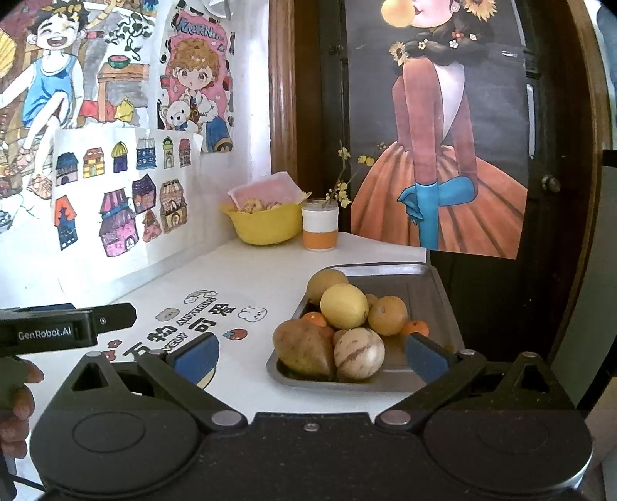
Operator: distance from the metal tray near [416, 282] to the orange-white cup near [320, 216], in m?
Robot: Roughly 0.262 m
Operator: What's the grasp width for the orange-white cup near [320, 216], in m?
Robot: Roughly 0.077 m
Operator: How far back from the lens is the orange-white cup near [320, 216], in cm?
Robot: Roughly 61.2 cm
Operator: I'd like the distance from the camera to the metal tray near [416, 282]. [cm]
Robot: Roughly 44.6 cm
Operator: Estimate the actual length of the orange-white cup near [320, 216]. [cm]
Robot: Roughly 11.3 cm
